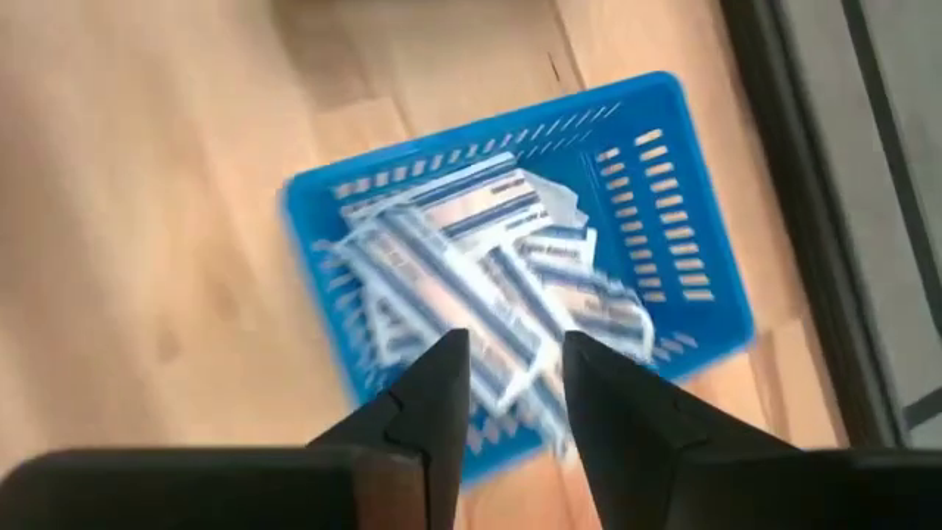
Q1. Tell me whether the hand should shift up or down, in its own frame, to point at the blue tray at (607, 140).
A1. up

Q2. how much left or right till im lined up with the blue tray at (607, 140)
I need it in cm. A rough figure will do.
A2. right 5 cm

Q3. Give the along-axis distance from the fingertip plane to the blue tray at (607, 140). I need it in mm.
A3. 136 mm

